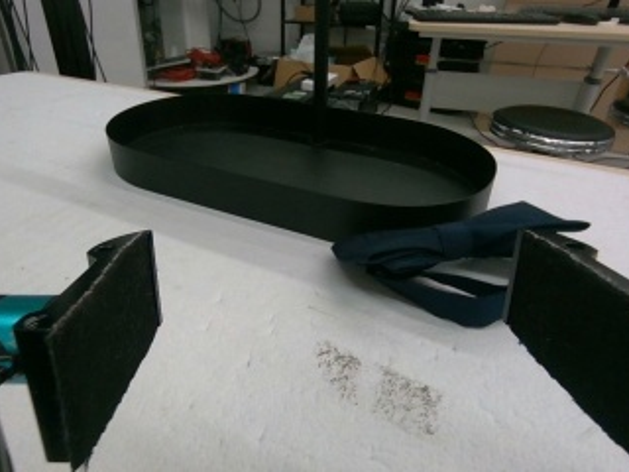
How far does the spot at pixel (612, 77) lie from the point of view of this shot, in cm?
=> 165 centimetres
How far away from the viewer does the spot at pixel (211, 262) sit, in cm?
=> 23 centimetres
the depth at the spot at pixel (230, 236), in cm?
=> 25 centimetres
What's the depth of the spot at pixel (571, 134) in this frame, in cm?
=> 115 centimetres
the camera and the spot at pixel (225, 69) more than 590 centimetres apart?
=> No
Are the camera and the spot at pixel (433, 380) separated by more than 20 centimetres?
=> No
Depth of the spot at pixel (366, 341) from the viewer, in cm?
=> 19 centimetres
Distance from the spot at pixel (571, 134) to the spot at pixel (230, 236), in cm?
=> 118 centimetres
